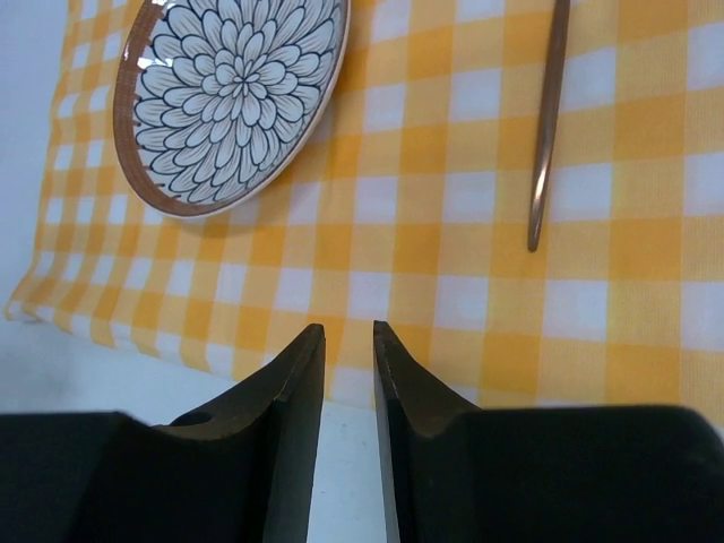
The z-distance from the camera to the copper spoon near [546, 125] is 20.6 centimetres.
Of the spot at pixel [498, 472] and the spot at pixel [605, 39], the camera is closer to the spot at pixel [498, 472].
The estimated depth of the spot at pixel [87, 290] from the camera is 36.4 centimetres.
In this image, the depth of the spot at pixel [68, 317] is roughly 35.8 centimetres.
The spot at pixel [36, 130] sits 45.8 centimetres from the camera.
The scene depth at the spot at pixel [339, 513] is 24.0 centimetres.
The spot at pixel [120, 110] is at a depth of 32.7 centimetres.
